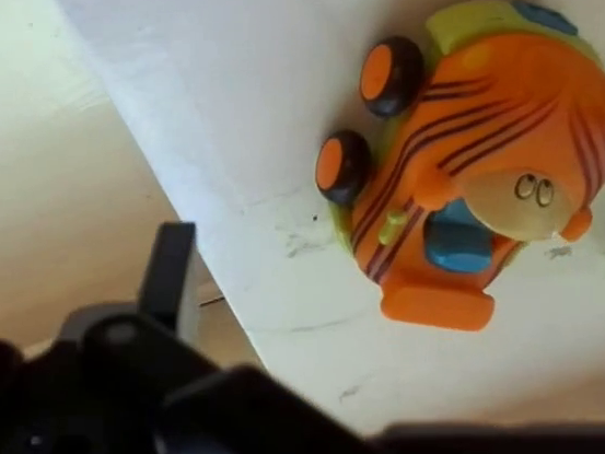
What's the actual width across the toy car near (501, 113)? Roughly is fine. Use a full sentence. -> From the image, the width of the toy car near (501, 113) is estimated at 0.11 metres.
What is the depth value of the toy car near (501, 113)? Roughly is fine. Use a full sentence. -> The range from the camera to the toy car near (501, 113) is 0.26 metres.
